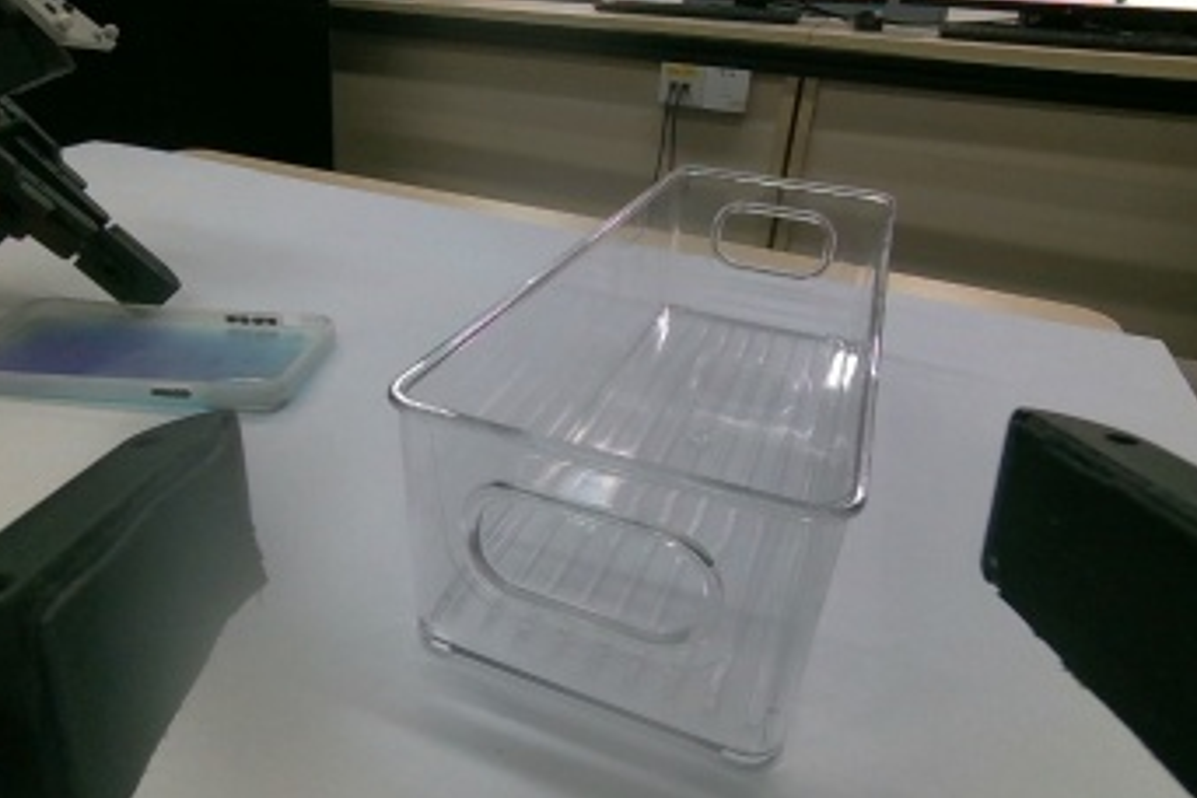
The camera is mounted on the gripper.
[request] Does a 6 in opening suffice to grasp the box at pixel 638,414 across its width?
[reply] Yes
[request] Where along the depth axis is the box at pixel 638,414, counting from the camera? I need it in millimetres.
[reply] Roughly 301 mm
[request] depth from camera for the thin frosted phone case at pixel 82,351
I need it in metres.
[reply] Roughly 0.319 m
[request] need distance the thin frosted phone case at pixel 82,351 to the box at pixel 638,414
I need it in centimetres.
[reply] Roughly 23.4 cm
